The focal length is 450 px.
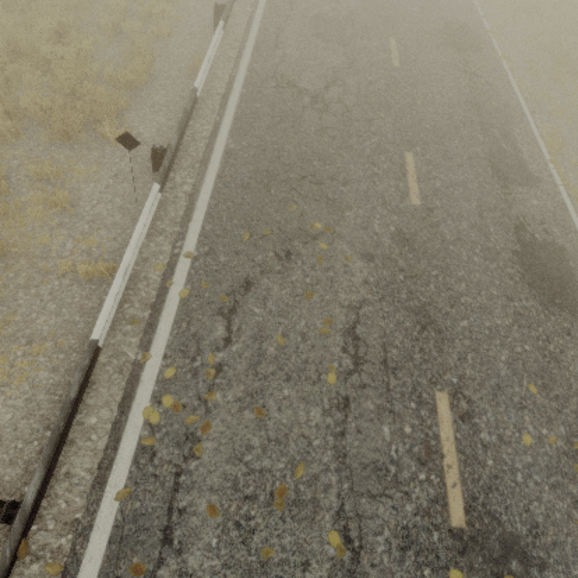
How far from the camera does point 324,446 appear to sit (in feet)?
17.5

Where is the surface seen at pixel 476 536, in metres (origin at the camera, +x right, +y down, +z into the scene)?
(2.07, 2.67, 4.99)

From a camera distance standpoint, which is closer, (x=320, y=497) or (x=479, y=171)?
(x=320, y=497)

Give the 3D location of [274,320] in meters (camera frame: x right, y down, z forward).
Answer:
(-0.16, 0.39, 6.16)

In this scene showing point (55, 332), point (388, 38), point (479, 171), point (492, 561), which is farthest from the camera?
point (388, 38)

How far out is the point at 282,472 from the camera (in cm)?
514

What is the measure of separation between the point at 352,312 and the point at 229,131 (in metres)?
4.30

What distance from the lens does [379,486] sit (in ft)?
16.9

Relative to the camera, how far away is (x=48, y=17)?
892cm

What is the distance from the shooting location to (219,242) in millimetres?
6810

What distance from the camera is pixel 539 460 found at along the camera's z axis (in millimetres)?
5559

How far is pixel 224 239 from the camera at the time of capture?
270 inches

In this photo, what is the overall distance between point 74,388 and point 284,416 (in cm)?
229

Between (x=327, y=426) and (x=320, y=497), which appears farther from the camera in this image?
(x=327, y=426)

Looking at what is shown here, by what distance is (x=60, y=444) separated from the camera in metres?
5.18

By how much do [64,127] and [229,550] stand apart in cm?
663

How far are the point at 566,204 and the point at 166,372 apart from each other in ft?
27.5

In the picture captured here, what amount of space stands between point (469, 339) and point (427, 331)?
2.13 ft

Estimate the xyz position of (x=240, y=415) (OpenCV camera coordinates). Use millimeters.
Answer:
(-516, 1419, 5440)

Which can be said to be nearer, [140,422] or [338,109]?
[140,422]

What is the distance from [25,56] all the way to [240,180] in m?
5.02

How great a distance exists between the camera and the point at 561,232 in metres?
8.16

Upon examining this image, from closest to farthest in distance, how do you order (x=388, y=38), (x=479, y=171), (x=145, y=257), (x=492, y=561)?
(x=492, y=561)
(x=145, y=257)
(x=479, y=171)
(x=388, y=38)
